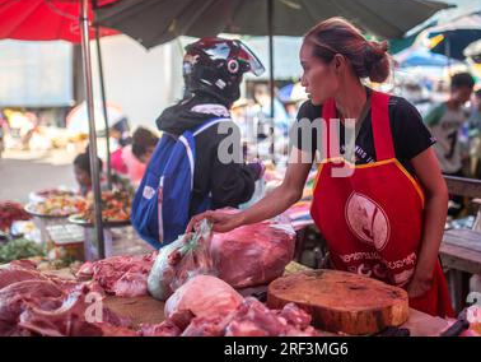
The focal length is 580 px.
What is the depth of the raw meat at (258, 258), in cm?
215.2
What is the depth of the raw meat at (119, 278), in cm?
226.8
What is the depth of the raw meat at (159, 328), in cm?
167.8
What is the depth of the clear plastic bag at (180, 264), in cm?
207.2
